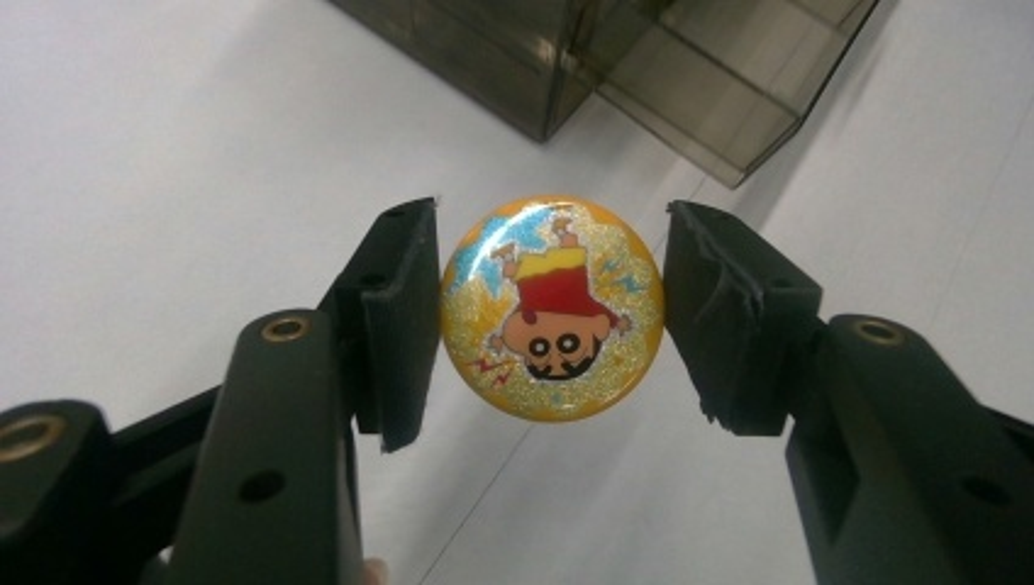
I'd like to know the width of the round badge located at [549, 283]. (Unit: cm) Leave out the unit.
3.9
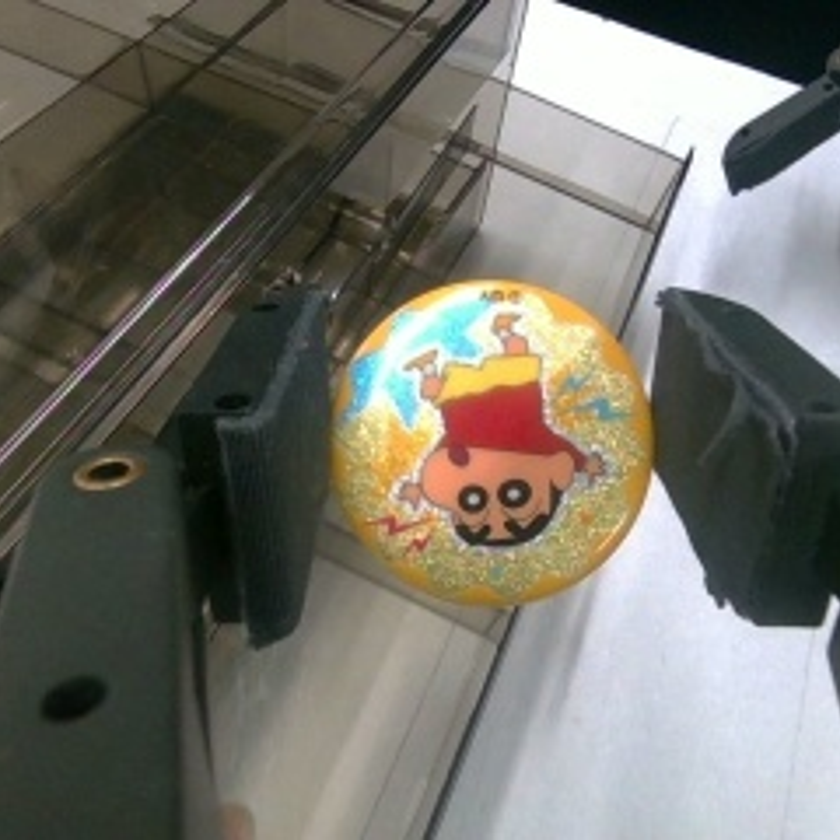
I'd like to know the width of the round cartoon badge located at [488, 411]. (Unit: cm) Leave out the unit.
3.9
